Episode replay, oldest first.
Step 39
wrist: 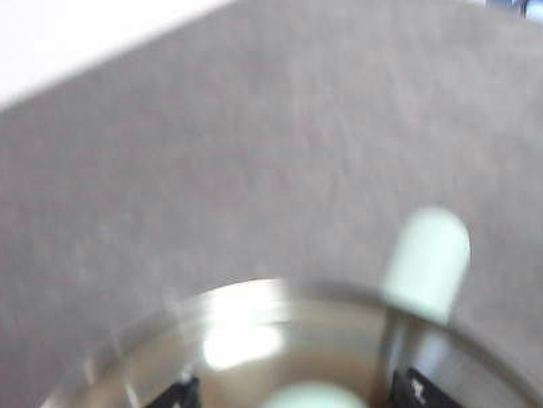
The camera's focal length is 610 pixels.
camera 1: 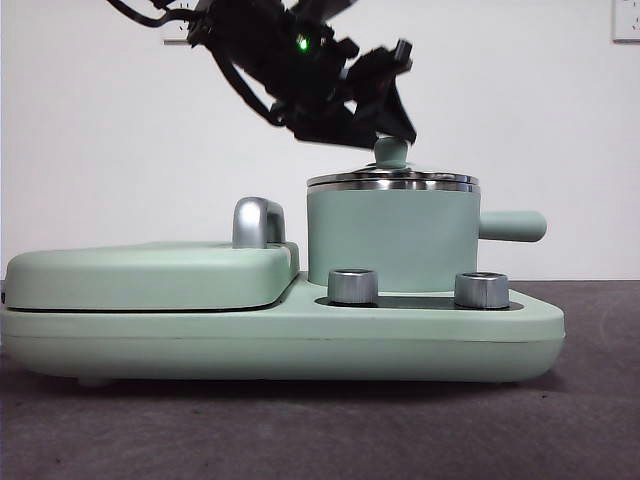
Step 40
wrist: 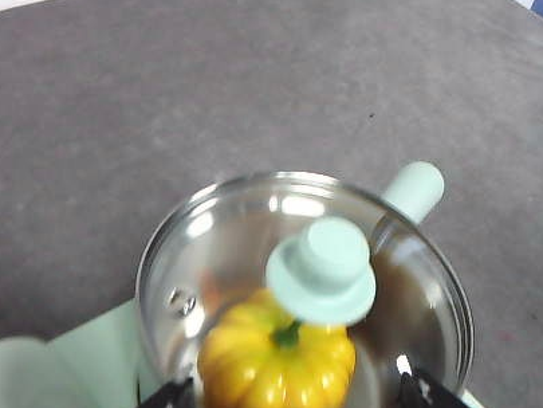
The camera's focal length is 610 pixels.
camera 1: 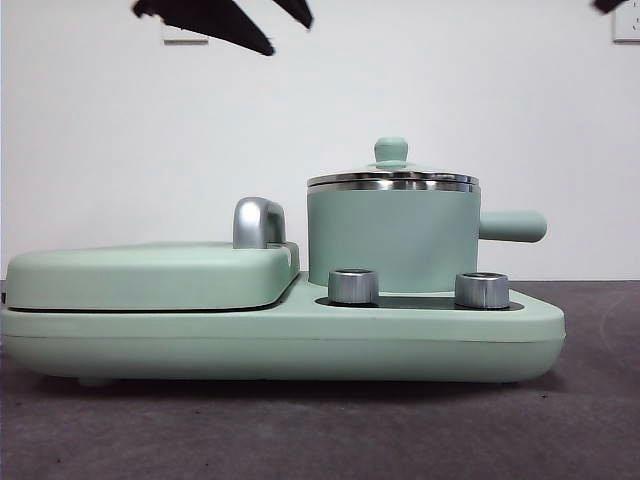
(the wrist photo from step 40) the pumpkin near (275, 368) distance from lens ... 0.294 meters
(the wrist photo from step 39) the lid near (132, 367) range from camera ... 0.184 meters
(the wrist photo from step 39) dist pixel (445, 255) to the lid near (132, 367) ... 0.135 meters
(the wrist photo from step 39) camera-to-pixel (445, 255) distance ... 0.250 meters
